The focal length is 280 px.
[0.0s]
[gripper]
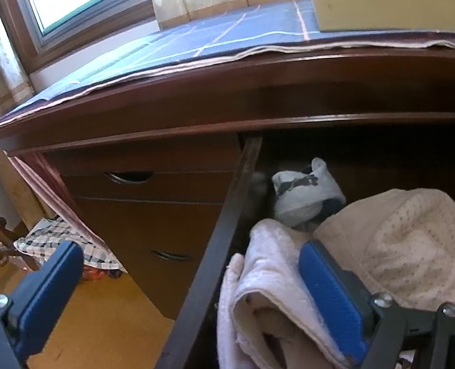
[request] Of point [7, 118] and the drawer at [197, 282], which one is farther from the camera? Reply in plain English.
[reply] I'd go with point [7, 118].
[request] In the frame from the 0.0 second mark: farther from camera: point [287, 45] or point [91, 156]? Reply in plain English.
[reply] point [91, 156]
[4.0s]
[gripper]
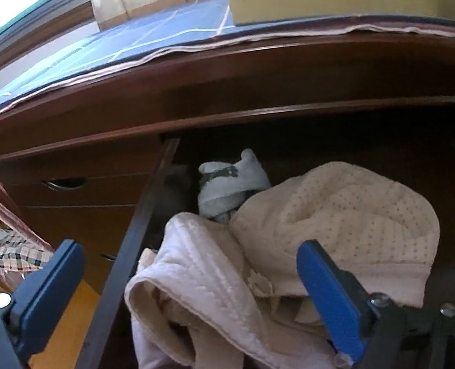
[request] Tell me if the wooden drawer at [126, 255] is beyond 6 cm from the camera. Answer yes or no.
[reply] yes
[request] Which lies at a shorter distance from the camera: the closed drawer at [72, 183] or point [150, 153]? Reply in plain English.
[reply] Closer: point [150, 153]
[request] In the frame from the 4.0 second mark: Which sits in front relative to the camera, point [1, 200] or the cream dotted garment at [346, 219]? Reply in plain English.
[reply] Pretty sure it's the cream dotted garment at [346, 219].
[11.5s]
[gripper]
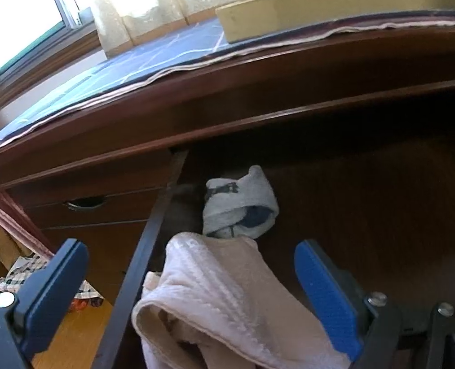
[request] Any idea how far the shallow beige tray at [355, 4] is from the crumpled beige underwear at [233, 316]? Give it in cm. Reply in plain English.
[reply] Best guess: 22.3 cm.
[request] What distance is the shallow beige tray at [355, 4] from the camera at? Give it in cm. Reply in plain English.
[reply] Roughly 16.4 cm.
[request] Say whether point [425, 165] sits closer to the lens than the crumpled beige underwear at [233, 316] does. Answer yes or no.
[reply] no
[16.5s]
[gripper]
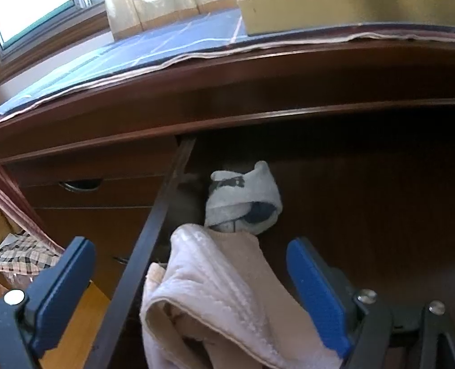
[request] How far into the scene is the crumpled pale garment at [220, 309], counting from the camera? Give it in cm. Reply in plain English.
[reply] I'd say 8.6 cm.
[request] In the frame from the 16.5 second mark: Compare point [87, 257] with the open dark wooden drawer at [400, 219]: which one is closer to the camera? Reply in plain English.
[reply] Should be point [87, 257].
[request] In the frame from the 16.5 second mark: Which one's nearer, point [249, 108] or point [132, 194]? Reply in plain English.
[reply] Point [249, 108] is closer.
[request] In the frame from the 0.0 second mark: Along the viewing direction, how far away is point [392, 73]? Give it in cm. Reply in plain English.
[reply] 14.0 cm, roughly.
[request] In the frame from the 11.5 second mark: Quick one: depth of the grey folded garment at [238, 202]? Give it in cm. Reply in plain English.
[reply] 21.8 cm from the camera.
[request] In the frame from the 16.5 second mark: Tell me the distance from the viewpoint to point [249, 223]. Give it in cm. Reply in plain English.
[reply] 22.1 cm or so.
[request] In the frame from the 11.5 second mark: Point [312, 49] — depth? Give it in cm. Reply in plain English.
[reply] Around 15.3 cm.
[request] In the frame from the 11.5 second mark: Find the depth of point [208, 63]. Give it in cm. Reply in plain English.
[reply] Somewhere near 17.0 cm.
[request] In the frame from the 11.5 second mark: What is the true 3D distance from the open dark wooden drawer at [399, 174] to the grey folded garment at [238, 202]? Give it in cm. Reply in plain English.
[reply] My estimate is 17.5 cm.
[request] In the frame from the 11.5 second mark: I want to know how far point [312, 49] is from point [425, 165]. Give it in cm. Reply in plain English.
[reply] About 19.4 cm.
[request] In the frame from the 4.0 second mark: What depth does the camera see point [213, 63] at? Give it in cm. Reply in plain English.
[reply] Estimated at 15.8 cm.
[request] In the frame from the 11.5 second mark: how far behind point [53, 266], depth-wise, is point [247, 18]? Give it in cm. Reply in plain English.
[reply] Around 10.9 cm, I think.
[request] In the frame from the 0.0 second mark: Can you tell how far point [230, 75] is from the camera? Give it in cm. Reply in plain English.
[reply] Roughly 17.0 cm from the viewpoint.
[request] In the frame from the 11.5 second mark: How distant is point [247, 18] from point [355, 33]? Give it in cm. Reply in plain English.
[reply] About 8.6 cm.
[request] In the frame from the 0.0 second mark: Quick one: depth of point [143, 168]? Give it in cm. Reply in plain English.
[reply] Depth: 30.6 cm.
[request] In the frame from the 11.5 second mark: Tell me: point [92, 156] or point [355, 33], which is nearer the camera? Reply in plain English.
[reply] Point [355, 33] sits closer.
